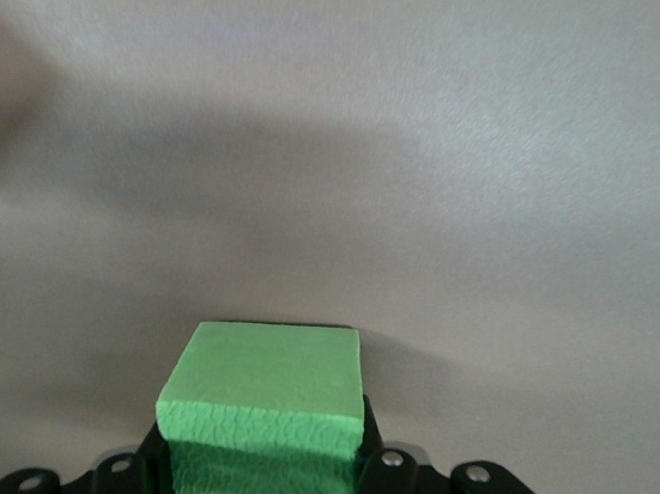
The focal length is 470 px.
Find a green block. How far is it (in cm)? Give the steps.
Location: (261, 403)
Edge pixels: (159, 427), (362, 427)
Apparent size = 362 - 159 = 203 px
Physical size ~ 5.6 cm
Depth = focal length * physical size / apparent size = 470 * 5.6 / 203 = 13.0 cm
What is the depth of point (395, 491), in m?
0.100
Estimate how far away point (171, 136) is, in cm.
16.7
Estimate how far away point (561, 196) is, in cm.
16.0
